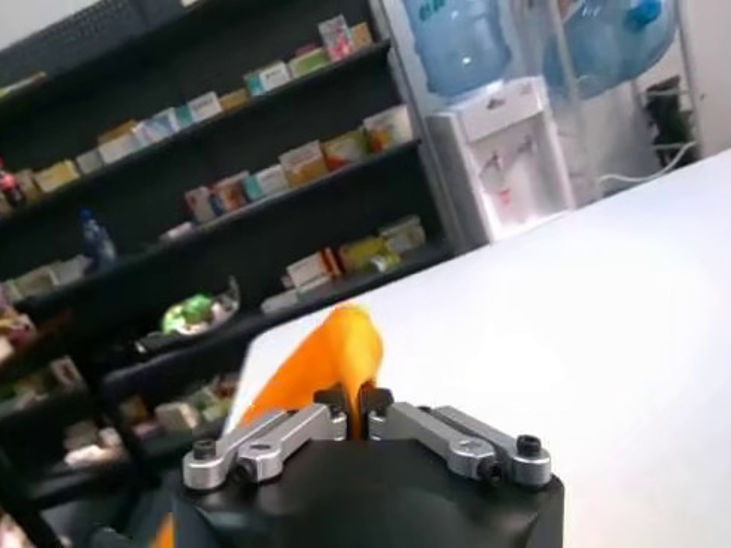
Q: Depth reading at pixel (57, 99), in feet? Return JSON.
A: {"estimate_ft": 5.3}
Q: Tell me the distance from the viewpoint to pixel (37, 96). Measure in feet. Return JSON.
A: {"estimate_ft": 5.0}
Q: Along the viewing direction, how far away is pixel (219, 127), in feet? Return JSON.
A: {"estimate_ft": 5.5}
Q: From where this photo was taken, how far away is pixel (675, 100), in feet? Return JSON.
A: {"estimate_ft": 5.6}
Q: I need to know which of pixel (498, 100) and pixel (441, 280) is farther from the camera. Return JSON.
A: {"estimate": "pixel (498, 100)"}
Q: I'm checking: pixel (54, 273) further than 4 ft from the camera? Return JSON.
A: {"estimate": true}
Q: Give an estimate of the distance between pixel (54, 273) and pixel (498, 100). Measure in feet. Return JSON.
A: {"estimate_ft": 5.5}
